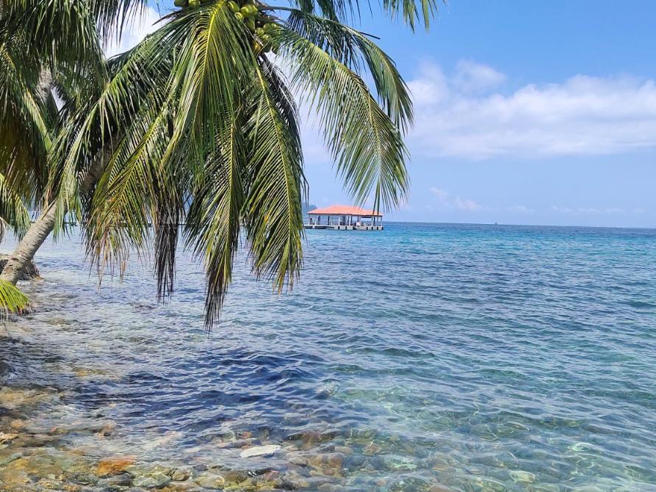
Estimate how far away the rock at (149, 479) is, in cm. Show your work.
Endpoints: (133, 481), (170, 479)
True size ≈ 36.4 cm
Size in pixels = √((170 − 133)² + (481 − 479)²) = 37 px
Focal length ≈ 530 px
Distance from the camera = focal length × true size ÷ size in pixels = 530 × 36.4 ÷ 37 = 521.4 cm
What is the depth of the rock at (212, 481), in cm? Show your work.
Endpoints: (195, 479), (225, 481)
True size ≈ 29.7 cm
Size in pixels = √((225 − 195)² + (481 − 479)²) = 30 px
Distance from the camera = focal length × true size ÷ size in pixels = 530 × 29.7 ÷ 30 = 524.7 cm
